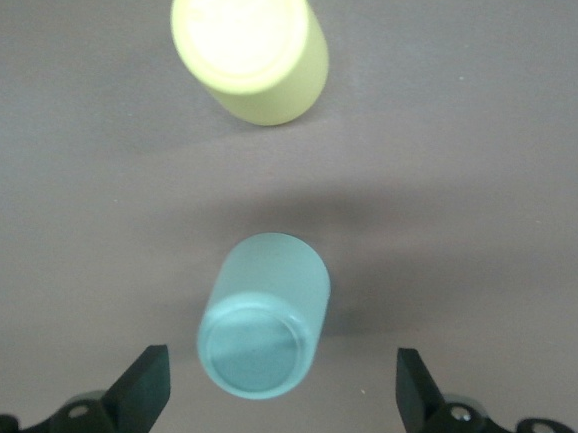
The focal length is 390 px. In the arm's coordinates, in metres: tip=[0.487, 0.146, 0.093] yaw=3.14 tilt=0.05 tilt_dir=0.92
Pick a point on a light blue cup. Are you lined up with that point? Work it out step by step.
Light blue cup: at (260, 330)
Spot straight below the gripper: (290, 338)
Error right in the picture ≈ -0.013 m
Error up in the picture ≈ 0.004 m
Picture right, in the arm's axes = (cos(yaw), sin(yaw)) = (cos(3.14), sin(3.14)) = (-1.000, 0.002)
Picture up, in the arm's axes = (-sin(yaw), cos(yaw)) = (-0.002, -1.000)
Move = error right × picture right + error up × picture up = -0.013 × (-1.000, 0.002) + 0.004 × (-0.002, -1.000) = (0.013, -0.004) m
Target = tip + move = (0.487, 0.146) + (0.013, -0.004) = (0.500, 0.142) m
Distance to move = √(0.013² + (-0.004)²) = 0.014 m
Lined up (within 0.02 m)? 0.014 < 0.02, so yes
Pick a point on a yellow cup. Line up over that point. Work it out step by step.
Yellow cup: at (246, 30)
Spot straight below the gripper: (290, 338)
Error right in the picture ≈ -0.014 m
Error up in the picture ≈ 0.135 m
Picture right, in the arm's axes = (cos(yaw), sin(yaw)) = (cos(3.14), sin(3.14)) = (-1.000, 0.002)
Picture up, in the arm's axes = (-sin(yaw), cos(yaw)) = (-0.002, -1.000)
Move = error right × picture right + error up × picture up = -0.014 × (-1.000, 0.002) + 0.135 × (-0.002, -1.000) = (0.014, -0.135) m
Target = tip + move = (0.487, 0.146) + (0.014, -0.135) = (0.501, 0.011) m
Distance to move = √(0.014² + (-0.135)²) = 0.136 m
Lined up to begin with (within 0.02 m)? 0.136 ≥ 0.02, so no
